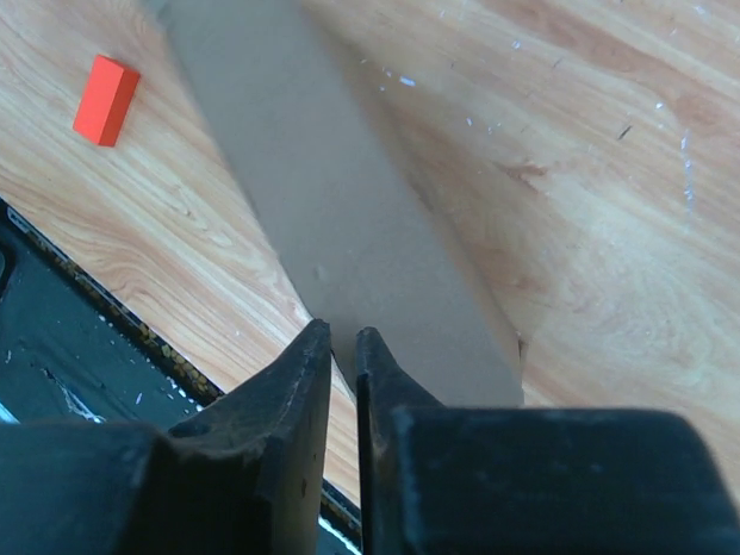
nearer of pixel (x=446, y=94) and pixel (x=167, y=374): pixel (x=446, y=94)
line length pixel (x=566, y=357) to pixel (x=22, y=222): 0.38 meters
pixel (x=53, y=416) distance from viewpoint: 0.36 meters
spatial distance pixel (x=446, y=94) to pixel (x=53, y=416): 0.35 meters
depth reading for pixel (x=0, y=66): 0.35 meters
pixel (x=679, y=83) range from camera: 0.22 meters
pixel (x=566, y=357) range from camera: 0.25 meters
